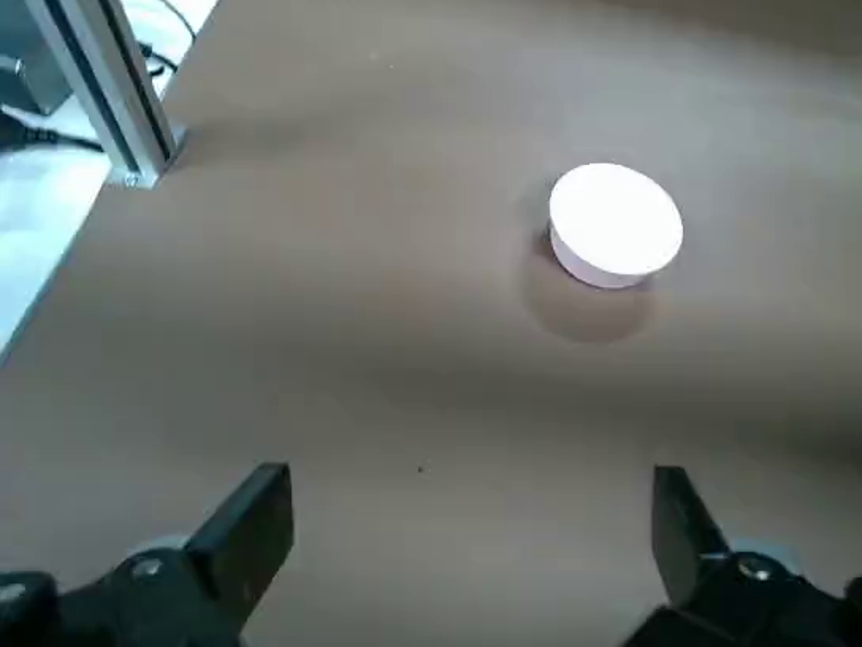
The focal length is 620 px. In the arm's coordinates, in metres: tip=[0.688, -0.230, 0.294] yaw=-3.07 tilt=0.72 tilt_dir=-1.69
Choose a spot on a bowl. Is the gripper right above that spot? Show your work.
Bowl: pixel (614, 224)
Going straight down, the gripper lands at: (429, 593)
Offset right in the picture ≈ 0.135 m
Offset up in the picture ≈ 0.288 m
Picture right, in the arm's axes = (cos(yaw), sin(yaw)) = (cos(-3.07), sin(-3.07)) = (-0.997, -0.072)
Picture up, in the arm's axes = (-sin(yaw), cos(yaw)) = (0.072, -0.997)
Move = offset right × picture right + offset up × picture up = 0.135 × (-0.997, -0.072) + 0.288 × (0.072, -0.997) = (-0.114, -0.297) m
Target = tip + move = (0.688, -0.230) + (-0.114, -0.297) = (0.574, -0.527) m
Length of the move = √((-0.114)² + (-0.297)²) = 0.318 m
Lined up (within 0.02 m)? 0.318 ≥ 0.02, so no
